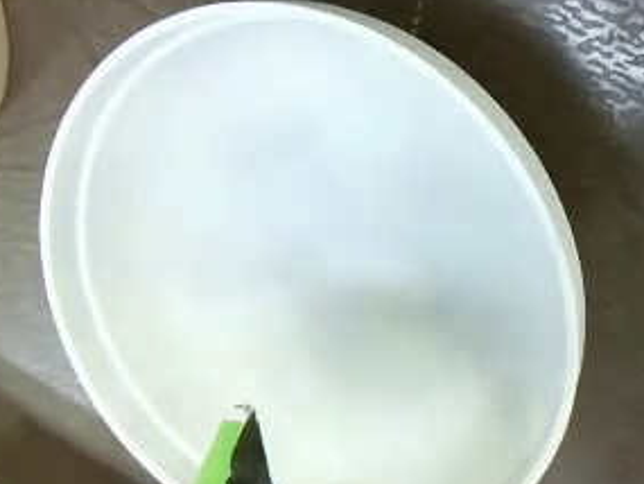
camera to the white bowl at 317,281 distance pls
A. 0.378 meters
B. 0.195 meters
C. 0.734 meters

B

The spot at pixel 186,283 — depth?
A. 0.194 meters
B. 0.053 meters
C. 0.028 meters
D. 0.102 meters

A

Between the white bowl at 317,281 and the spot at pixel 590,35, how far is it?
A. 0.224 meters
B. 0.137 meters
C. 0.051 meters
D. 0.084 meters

D

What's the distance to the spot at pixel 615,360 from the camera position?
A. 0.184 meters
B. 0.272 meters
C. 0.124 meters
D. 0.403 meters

A

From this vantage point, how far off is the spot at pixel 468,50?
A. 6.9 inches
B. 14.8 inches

A

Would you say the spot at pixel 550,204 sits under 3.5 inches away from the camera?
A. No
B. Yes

A

